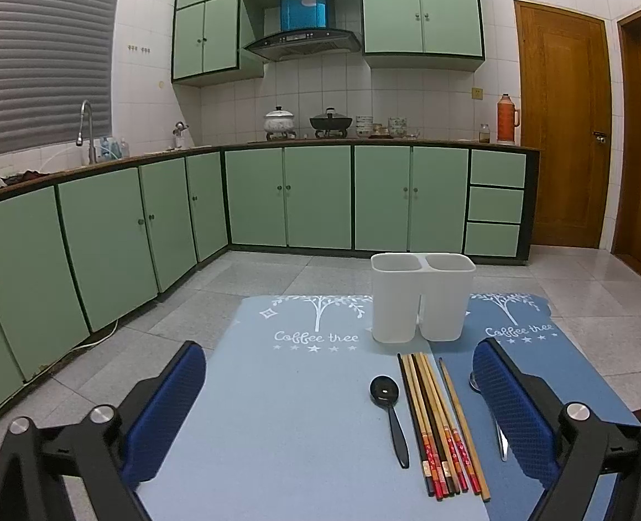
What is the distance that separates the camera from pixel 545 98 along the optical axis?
6.443ft

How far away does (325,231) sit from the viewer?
2.27m

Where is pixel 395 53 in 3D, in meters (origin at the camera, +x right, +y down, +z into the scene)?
(0.463, -1.306, 1.818)

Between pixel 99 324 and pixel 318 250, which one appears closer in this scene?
pixel 99 324

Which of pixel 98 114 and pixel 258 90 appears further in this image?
pixel 258 90

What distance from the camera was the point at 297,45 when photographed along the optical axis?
2.00 m

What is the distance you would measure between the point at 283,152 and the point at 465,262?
186.5cm

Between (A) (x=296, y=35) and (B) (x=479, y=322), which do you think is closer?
(B) (x=479, y=322)

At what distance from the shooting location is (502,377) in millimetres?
87

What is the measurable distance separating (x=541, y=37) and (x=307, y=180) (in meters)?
2.18

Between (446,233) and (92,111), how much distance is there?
2392 millimetres

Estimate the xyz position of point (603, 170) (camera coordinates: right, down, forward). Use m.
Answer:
(2.317, -0.718, 1.994)

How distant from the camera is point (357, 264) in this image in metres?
2.17

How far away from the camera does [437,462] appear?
282 mm

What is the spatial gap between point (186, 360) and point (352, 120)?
8.395 ft

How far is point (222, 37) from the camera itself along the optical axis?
2.04 metres

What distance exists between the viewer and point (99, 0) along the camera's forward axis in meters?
1.34
